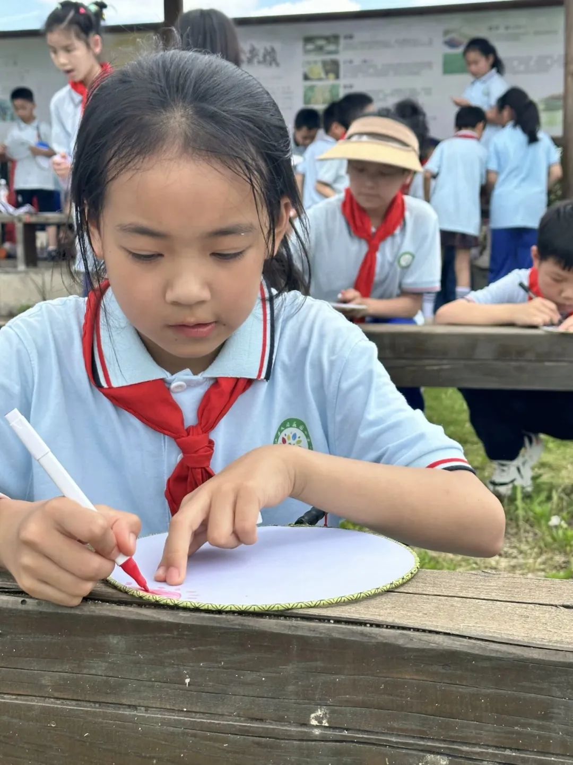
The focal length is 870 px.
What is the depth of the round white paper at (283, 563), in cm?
88.8
